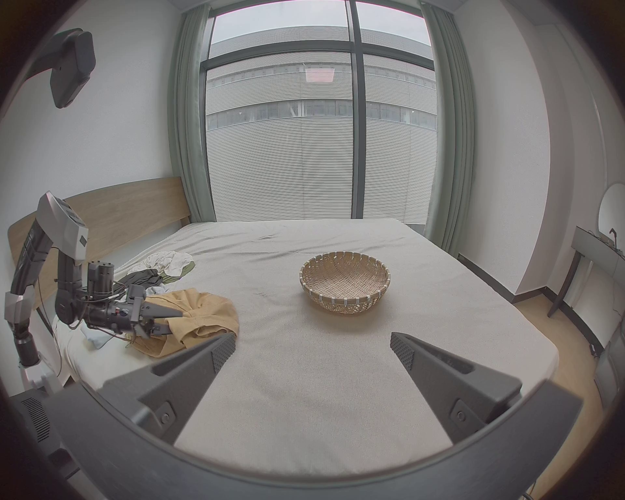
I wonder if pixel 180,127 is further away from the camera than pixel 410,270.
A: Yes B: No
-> A: Yes
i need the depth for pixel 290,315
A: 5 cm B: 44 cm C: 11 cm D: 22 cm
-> B: 44 cm
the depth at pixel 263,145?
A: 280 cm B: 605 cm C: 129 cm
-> C: 129 cm
